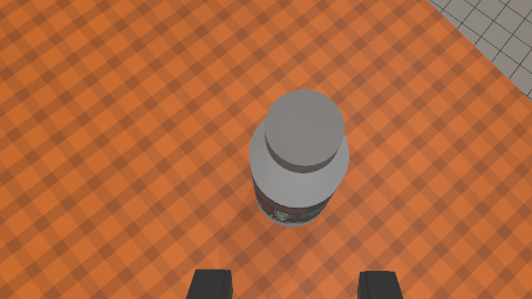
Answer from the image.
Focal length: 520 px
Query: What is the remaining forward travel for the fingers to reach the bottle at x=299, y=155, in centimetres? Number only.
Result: 5.6
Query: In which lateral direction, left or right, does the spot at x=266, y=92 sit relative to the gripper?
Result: left
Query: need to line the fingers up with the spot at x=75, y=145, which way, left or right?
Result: left
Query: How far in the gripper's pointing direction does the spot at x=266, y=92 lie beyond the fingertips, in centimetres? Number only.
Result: 19.3
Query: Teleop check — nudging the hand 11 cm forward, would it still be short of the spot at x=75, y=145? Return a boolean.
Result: true
